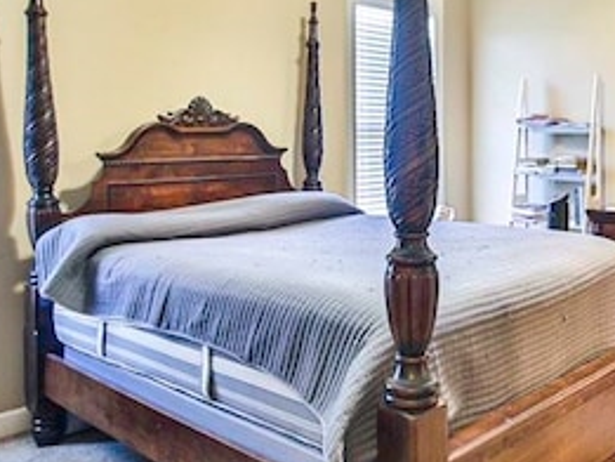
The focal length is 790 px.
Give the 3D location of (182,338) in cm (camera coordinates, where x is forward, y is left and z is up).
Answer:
(269, 39, -35)

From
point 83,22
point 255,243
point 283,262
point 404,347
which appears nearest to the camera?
point 404,347

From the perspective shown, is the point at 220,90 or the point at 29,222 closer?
the point at 29,222

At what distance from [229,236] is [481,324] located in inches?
65.7

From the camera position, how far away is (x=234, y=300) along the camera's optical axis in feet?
7.93

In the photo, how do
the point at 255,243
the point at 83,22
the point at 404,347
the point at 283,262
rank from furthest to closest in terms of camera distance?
1. the point at 83,22
2. the point at 255,243
3. the point at 283,262
4. the point at 404,347

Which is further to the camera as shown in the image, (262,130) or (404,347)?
(262,130)

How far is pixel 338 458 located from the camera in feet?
6.12

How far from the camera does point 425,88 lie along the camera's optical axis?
1.79 metres

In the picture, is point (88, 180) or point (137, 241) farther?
point (88, 180)

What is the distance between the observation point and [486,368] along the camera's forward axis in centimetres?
211

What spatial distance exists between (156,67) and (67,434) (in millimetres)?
1794

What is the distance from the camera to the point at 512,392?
2.19 meters

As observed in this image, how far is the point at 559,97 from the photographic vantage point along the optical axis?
5097 mm

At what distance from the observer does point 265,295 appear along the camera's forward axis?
2322mm

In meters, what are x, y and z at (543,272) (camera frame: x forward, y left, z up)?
(2.46, -0.76, -0.13)

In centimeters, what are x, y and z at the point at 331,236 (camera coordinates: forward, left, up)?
(343, -11, -3)

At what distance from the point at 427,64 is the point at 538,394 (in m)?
1.05

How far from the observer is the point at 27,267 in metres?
3.84

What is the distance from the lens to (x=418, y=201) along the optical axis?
1.78 metres

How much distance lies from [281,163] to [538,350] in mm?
2582

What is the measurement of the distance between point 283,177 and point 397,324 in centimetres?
281

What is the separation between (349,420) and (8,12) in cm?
268
